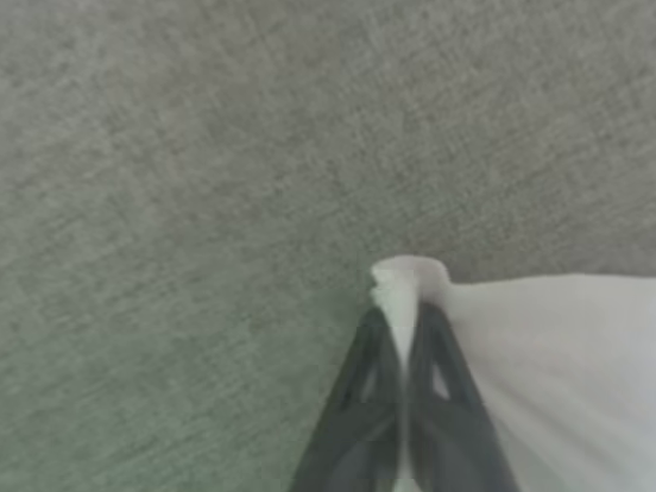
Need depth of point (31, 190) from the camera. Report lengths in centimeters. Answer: 8.6
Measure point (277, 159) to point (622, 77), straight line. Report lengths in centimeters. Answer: 5.1
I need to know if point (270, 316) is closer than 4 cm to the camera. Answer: no
